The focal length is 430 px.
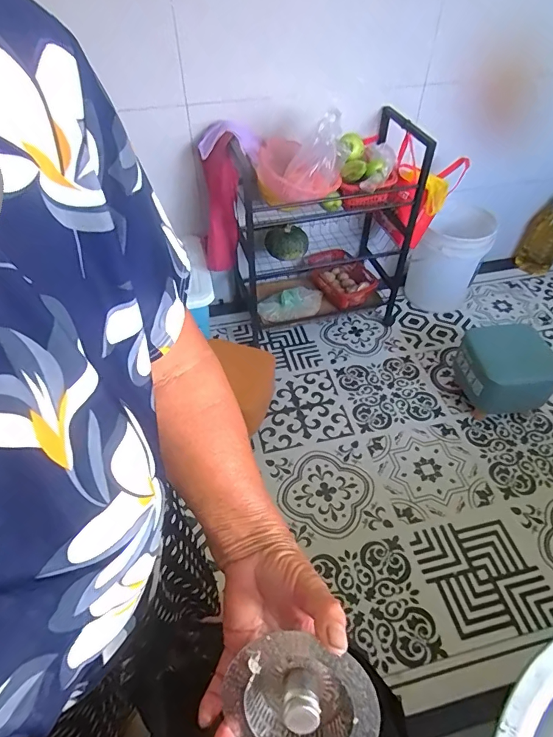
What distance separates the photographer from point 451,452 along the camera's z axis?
1.44 m

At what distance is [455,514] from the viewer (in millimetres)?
1295

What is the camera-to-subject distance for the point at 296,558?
13.68 inches

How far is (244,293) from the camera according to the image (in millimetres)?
1768

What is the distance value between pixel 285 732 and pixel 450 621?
1.00 meters

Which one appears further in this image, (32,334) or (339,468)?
(339,468)

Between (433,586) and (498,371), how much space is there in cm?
66.9

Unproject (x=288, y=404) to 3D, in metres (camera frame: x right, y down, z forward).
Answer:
(0.046, 0.132, 1.582)

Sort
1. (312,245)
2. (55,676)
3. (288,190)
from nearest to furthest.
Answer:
(55,676) < (288,190) < (312,245)

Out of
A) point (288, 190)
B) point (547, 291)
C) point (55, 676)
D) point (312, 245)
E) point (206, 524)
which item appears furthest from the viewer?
point (547, 291)

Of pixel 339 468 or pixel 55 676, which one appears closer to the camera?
pixel 55 676

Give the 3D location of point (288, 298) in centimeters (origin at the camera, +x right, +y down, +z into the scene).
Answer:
(4.8, -27.9, 173.7)

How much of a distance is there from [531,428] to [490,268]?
91.4cm

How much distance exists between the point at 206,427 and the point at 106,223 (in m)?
0.19

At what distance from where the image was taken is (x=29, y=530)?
0.20 m

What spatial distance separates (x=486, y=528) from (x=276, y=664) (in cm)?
116.5

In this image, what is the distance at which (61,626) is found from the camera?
24.6 cm

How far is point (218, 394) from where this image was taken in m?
0.38

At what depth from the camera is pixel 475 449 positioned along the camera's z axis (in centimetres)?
144.8

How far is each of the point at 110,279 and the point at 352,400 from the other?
4.633ft

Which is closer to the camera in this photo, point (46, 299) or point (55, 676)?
point (46, 299)

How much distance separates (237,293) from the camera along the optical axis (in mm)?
1773

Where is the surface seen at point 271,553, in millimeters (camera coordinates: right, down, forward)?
(-4, 150, 351)
